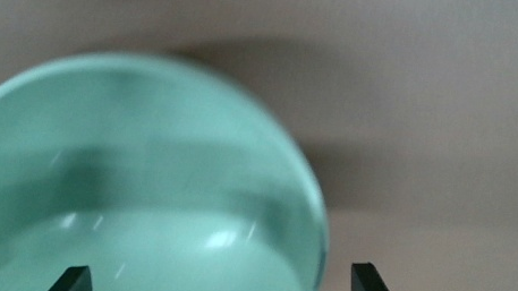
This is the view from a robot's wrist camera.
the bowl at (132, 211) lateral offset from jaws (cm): left: 4.6
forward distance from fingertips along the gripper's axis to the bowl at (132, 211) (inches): 1.8
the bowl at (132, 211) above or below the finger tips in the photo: above
